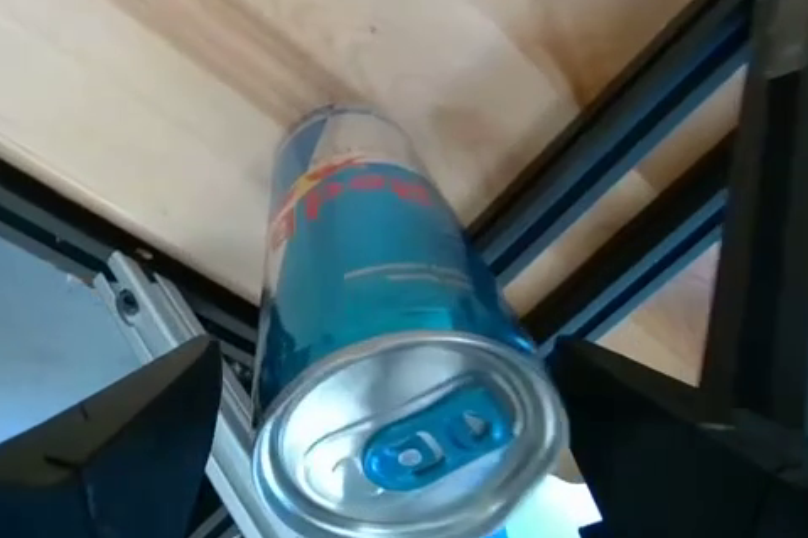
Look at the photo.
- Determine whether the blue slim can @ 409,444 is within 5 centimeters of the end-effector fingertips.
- Yes.
